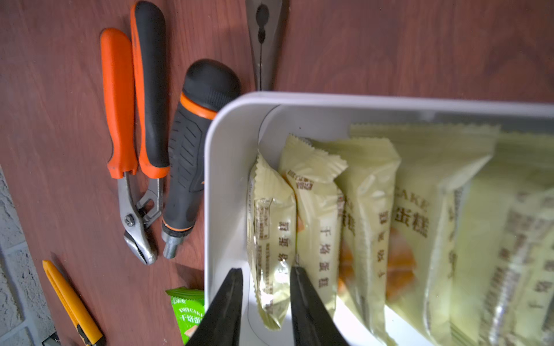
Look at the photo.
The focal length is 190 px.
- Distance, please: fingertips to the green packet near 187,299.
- 4.6 inches
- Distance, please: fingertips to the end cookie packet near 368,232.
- 2.0 inches
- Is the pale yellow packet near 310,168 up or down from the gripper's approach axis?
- up
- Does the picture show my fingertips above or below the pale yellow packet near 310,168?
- below
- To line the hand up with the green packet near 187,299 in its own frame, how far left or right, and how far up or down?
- left by 2.8 inches / down by 3.2 inches
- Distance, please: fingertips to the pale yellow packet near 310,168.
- 2.2 inches
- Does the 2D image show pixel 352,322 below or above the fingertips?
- below
